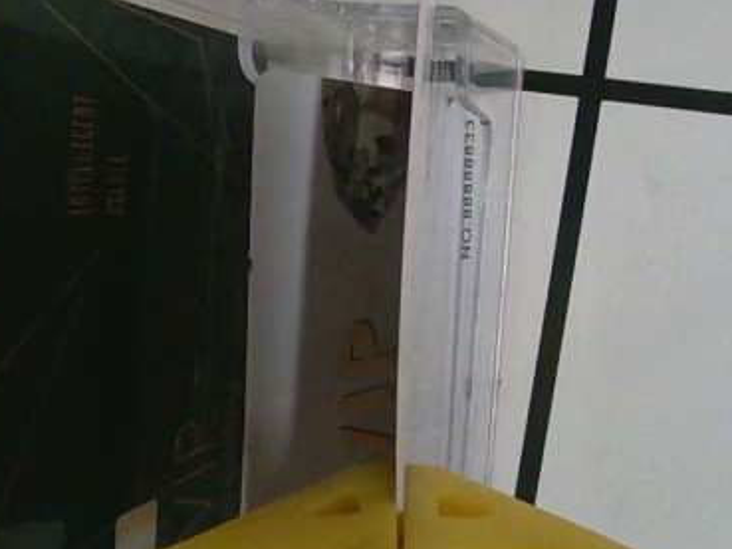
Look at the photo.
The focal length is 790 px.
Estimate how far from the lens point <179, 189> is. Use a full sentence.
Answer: From the viewpoint of this photo, point <179, 189> is 11.1 cm away.
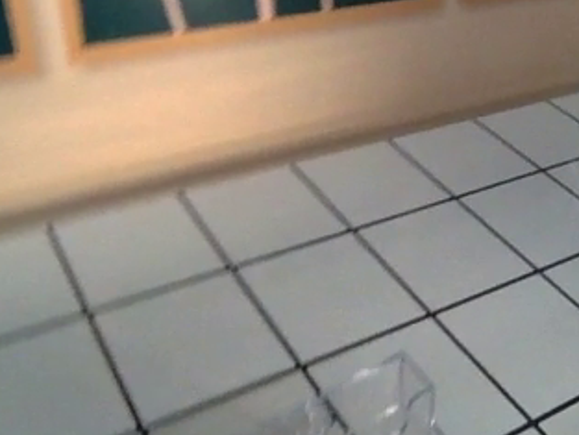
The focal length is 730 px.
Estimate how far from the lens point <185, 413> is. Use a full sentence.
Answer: From the viewpoint of this photo, point <185, 413> is 41.5 cm away.
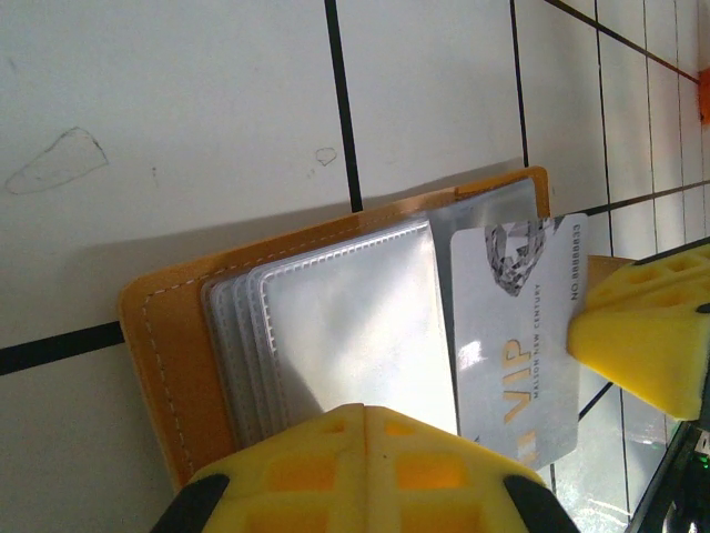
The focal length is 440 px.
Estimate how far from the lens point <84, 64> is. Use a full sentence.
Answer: From the viewpoint of this photo, point <84, 64> is 7.3 cm away.
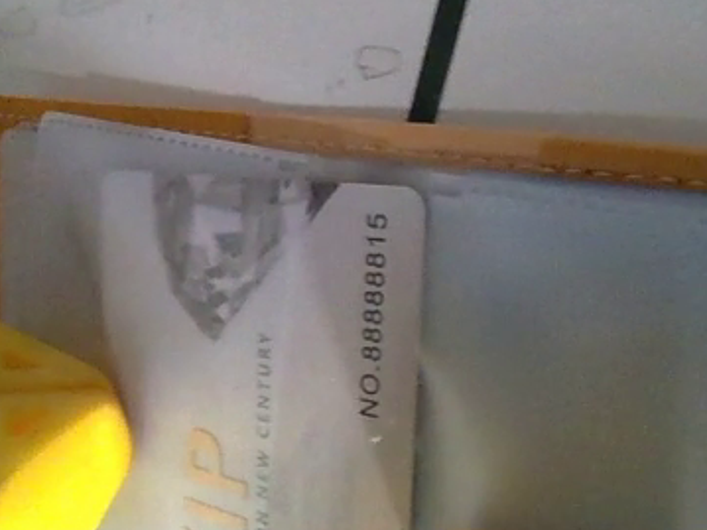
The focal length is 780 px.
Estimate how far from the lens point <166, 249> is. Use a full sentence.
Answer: From the viewpoint of this photo, point <166, 249> is 11.1 cm away.
